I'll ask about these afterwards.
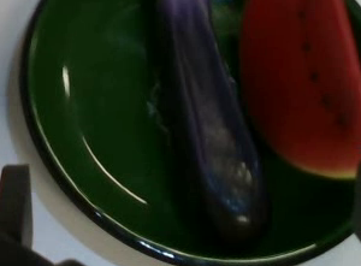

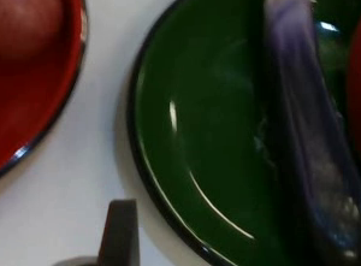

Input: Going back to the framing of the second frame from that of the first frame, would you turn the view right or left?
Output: left
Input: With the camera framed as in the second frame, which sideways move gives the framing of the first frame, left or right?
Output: right
